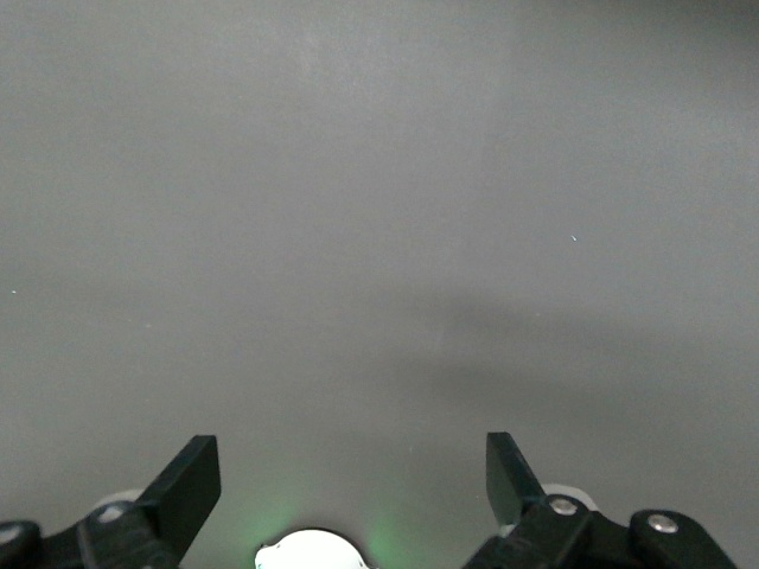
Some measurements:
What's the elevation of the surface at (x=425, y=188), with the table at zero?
It's 0.0 in up.
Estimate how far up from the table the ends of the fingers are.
I'd estimate 15.6 in.
